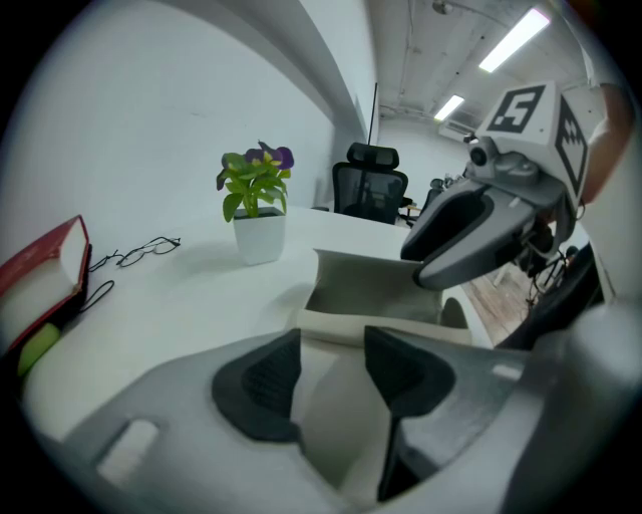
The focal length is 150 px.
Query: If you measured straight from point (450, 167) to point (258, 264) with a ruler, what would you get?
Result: Around 3970 millimetres.
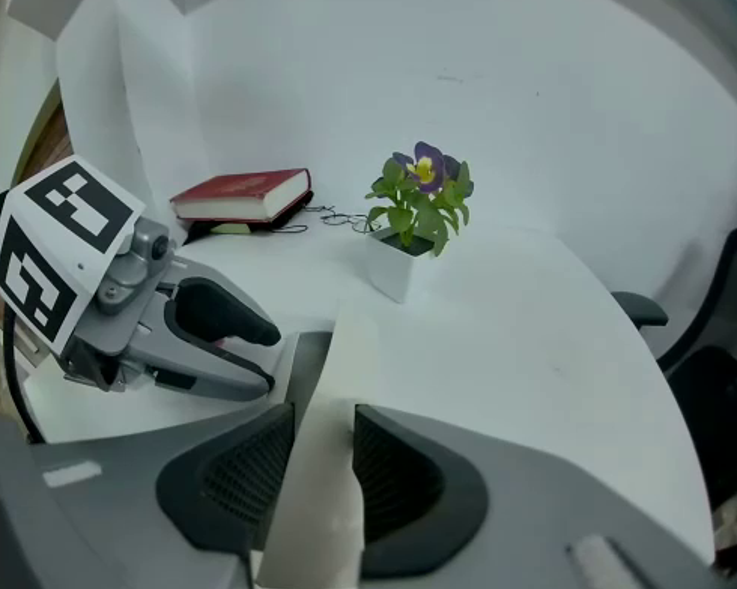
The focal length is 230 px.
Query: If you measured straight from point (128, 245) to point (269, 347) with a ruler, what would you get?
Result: Around 145 millimetres.
